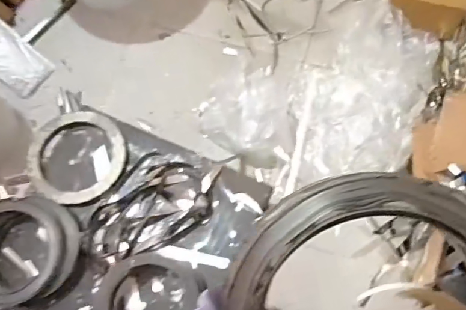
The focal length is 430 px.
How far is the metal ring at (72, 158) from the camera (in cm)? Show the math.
Edges: (27, 156), (128, 156)
Physical size ~ 27.1 cm
Size in pixels = 128 - 27 = 101 px
Distance from the camera = focal length * physical size / size in pixels = 430 * 27.1 / 101 = 115.4 cm
